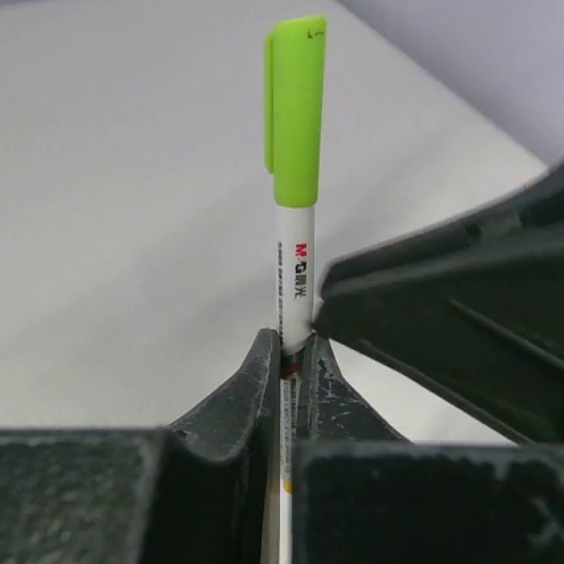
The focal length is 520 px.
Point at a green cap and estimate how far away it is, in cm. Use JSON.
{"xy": [293, 53], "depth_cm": 11.4}
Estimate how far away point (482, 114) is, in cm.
64.6
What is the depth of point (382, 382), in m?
0.370
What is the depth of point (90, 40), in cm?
50.0
